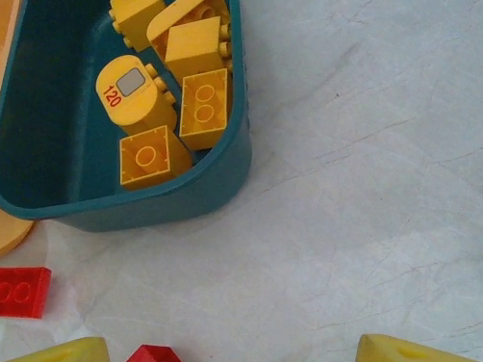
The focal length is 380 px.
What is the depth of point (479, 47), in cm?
22.8
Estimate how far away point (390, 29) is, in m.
0.252
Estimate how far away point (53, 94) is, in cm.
28.6
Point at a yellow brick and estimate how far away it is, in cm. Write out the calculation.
Pixel: (139, 4)
Edges: (116, 31), (164, 2)
Apparent span = sqrt((164 - 116)^2 + (31 - 2)^2) = 56 px
Real span: about 4.4 cm
Distance = focal length * real span / apparent span = 380 * 4.4 / 56 = 29.9 cm
